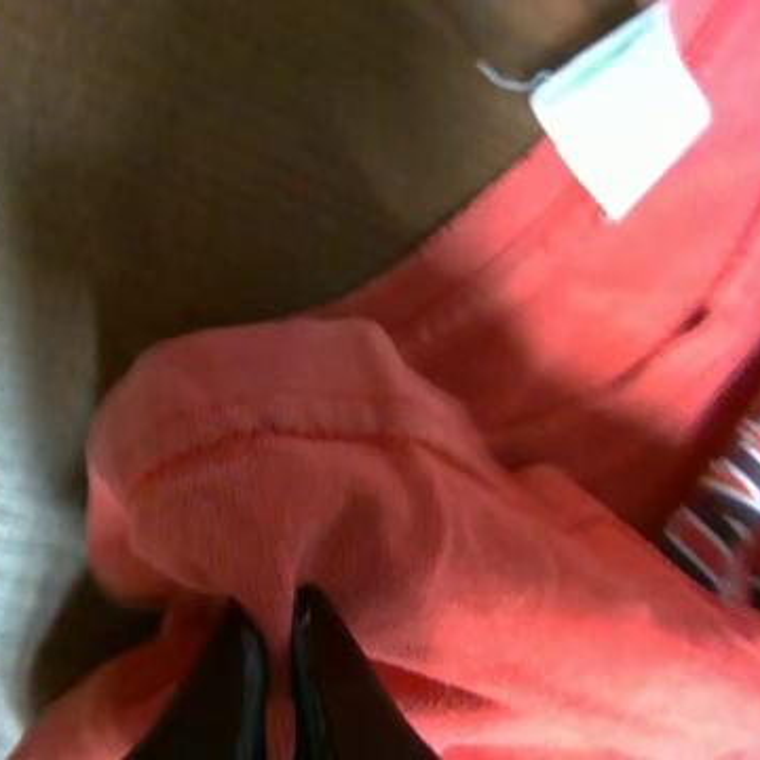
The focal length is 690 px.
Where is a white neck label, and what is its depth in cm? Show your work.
Pixel: (623, 117)
Edges: (566, 161), (688, 70)
Size in pixels = sqrt((688 - 566)^2 + (161 - 70)^2) = 152 px
Physical size: about 3.6 cm
Depth = focal length * physical size / size in pixels = 690 * 3.6 / 152 = 16.3 cm
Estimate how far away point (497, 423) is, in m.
0.165
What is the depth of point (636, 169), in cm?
15.8
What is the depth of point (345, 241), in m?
0.146
